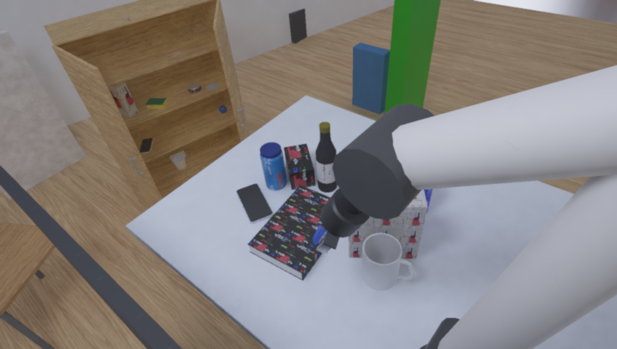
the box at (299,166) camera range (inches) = 44.5
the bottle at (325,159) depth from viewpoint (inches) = 41.2
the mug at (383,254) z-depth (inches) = 36.7
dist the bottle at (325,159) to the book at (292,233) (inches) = 8.9
